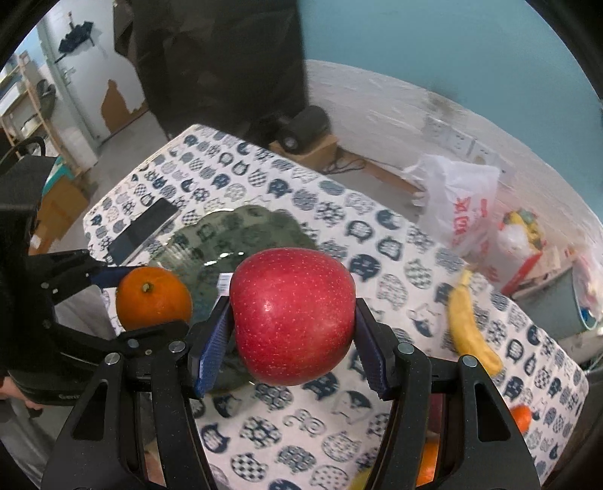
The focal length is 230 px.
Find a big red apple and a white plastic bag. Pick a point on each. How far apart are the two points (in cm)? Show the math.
Big red apple: at (292, 317), depth: about 8.9 cm
White plastic bag: at (458, 204), depth: about 51.4 cm
Gap in the image plane: about 48.0 cm
Depth gap = 51.4 - 8.9 = 42.5 cm
Straight-line distance = sqrt(gap in the image plane^2 + depth gap^2) = sqrt(48.0^2 + 42.5^2) = 64.1 cm
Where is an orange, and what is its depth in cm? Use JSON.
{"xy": [153, 298], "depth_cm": 13.9}
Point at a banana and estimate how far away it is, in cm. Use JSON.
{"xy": [469, 328], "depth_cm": 19.4}
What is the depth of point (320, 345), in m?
0.09
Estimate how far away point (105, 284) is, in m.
0.15
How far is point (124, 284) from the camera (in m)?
0.14
